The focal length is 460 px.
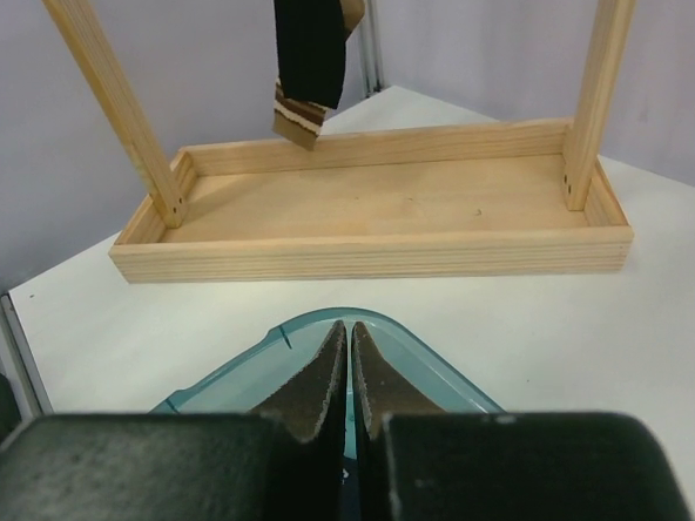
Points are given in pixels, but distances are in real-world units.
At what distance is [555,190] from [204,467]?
0.608 meters

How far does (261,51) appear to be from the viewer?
2.455 ft

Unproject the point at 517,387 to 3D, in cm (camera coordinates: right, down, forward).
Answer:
(14.8, 11.1, 39.5)

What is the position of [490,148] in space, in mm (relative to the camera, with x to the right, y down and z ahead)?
(197, -154, 630)

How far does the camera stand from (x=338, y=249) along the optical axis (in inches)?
19.35

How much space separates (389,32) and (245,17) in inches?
10.38

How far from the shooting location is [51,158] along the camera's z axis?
2.032 ft

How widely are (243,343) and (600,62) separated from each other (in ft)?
1.448

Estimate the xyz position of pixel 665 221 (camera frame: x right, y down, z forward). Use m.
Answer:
(0.360, -0.045, 0.511)

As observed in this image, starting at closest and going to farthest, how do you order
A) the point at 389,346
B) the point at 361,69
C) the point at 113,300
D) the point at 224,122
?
the point at 389,346 → the point at 113,300 → the point at 224,122 → the point at 361,69

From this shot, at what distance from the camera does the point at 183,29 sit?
65.7 centimetres

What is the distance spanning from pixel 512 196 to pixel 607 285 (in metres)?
0.166

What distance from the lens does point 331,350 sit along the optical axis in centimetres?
11.8

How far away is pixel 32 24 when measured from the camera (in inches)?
21.40

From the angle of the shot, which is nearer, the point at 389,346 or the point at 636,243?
the point at 389,346

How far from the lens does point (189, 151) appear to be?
0.692 metres

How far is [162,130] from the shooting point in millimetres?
702

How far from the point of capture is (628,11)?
1.276ft

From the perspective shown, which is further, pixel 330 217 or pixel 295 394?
pixel 330 217

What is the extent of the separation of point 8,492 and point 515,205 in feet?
1.906

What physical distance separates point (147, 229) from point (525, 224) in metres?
0.466

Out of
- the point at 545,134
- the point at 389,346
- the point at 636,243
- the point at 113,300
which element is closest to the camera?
the point at 389,346

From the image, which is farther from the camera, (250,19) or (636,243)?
(250,19)
